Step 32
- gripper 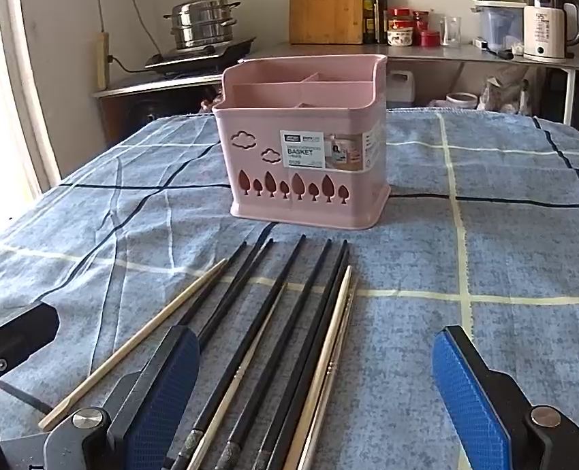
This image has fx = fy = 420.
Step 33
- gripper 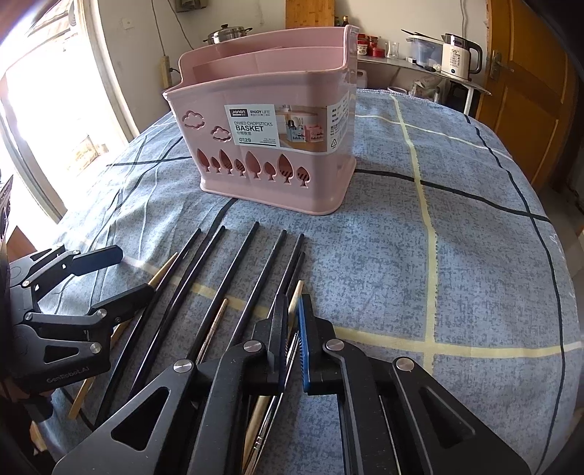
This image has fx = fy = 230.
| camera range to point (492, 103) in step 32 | 55 inches |
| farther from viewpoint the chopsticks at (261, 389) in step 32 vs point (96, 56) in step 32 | point (96, 56) in step 32 |
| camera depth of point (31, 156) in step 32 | 52 inches |
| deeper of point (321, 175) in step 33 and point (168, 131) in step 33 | point (168, 131) in step 33 |
